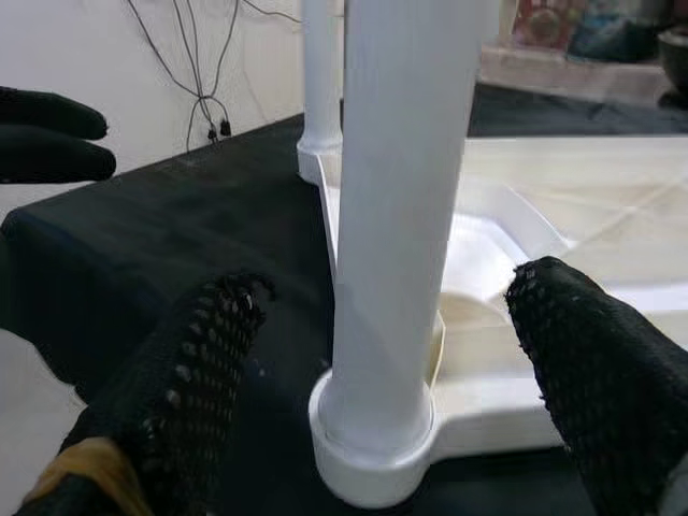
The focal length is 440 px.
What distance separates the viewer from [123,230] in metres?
0.340

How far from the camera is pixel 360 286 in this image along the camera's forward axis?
0.138 metres

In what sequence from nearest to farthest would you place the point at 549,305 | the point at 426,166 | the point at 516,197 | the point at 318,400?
the point at 549,305
the point at 426,166
the point at 318,400
the point at 516,197

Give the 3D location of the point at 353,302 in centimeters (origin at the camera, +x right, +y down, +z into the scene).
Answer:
(0.3, 1.7, 14.2)

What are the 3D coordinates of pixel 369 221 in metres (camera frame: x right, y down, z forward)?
(0.008, -0.009, 0.128)

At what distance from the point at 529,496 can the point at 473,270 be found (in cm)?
14.9

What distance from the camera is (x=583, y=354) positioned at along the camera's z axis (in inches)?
2.87

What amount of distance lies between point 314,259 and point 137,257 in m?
0.127

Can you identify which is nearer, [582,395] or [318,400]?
[582,395]

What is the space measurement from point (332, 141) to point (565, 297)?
0.352m

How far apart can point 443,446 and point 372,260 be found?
9.6cm

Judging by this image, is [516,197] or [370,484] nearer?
[370,484]

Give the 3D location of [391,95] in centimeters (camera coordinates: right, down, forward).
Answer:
(1.3, -4.0, 11.2)

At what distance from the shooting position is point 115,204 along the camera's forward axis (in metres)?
0.375

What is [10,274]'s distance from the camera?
0.329 metres

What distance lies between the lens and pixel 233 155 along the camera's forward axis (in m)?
0.484

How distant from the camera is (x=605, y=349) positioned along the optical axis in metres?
0.068

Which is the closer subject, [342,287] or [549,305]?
[549,305]

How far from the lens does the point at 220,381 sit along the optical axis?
0.247 ft

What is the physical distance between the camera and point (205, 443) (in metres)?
0.068

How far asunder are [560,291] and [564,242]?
26.6cm

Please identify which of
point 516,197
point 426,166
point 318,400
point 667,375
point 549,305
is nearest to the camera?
point 667,375

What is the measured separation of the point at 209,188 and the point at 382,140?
12.78 inches
